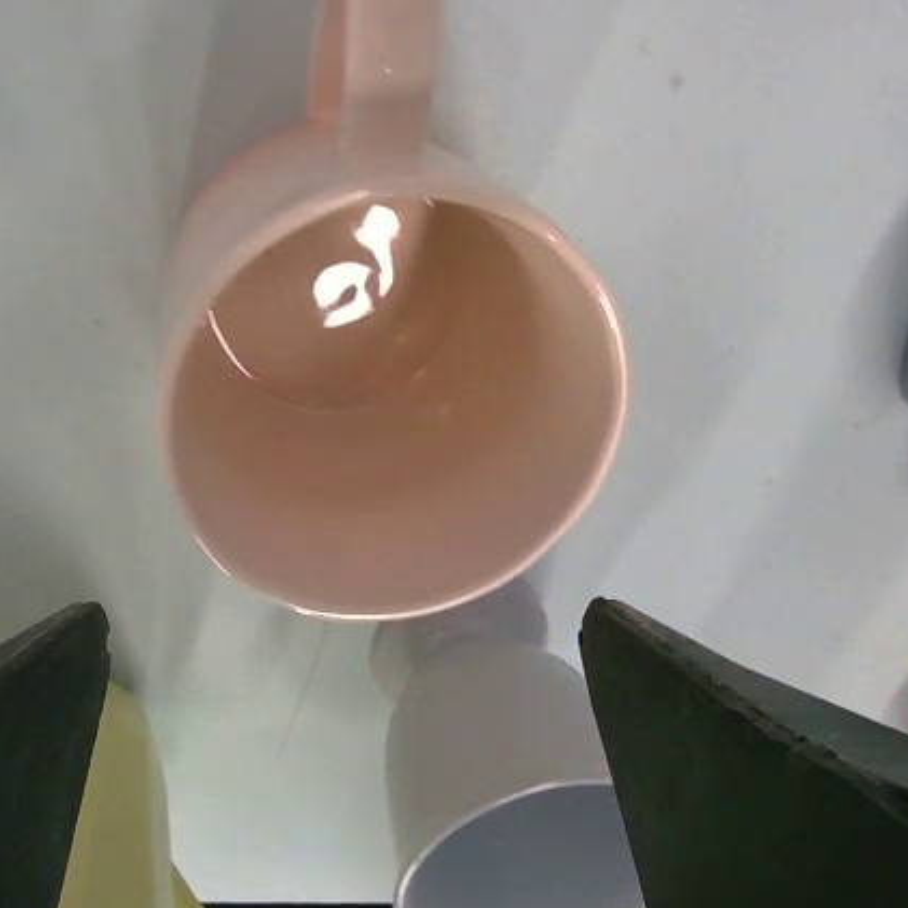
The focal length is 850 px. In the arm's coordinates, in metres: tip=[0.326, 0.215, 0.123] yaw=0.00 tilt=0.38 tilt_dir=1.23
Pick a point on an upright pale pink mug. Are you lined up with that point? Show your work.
Upright pale pink mug: pixel (393, 400)
Spot straight below the gripper: (313, 473)
Gap right in the image ≈ 0.026 m
Gap up in the image ≈ 0.000 m
Image right, in the arm's axes = (cos(yaw), sin(yaw)) = (cos(0.00), sin(0.00)) = (1.000, 0.000)
Image up, in the arm's axes = (-sin(yaw), cos(yaw)) = (0.000, 1.000)
Move = gap right * image right + gap up * image up = 0.026 * (1.000, 0.000) + 0.000 * (0.000, 1.000) = (0.026, 0.000) m
New position = tip + move = (0.326, 0.215) + (0.026, 0.000) = (0.352, 0.215) m
Distance to move = sqrt(0.026^2 + 0.000^2) = 0.026 m
Lined up (within 0.02 m)? 0.026 >= 0.02, so no
